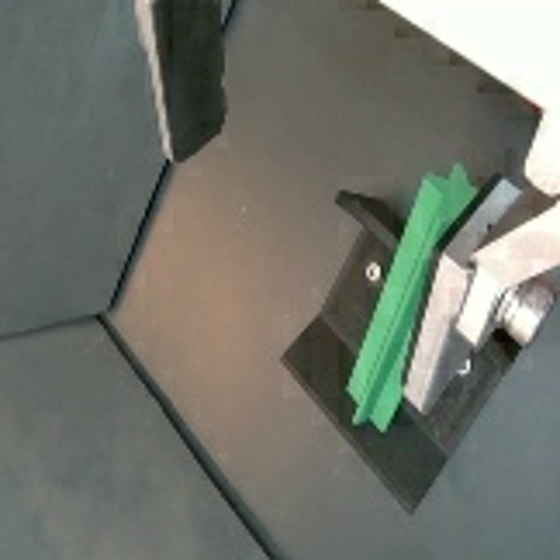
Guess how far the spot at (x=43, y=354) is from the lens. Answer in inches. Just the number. 19.7
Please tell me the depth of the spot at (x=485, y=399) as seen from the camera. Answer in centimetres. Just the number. 34.7
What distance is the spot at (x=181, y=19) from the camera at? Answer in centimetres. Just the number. 14.5
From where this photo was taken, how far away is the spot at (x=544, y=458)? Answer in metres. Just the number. 0.336
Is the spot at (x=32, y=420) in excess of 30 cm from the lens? Yes
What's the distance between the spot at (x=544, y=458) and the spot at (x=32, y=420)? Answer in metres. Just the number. 0.412
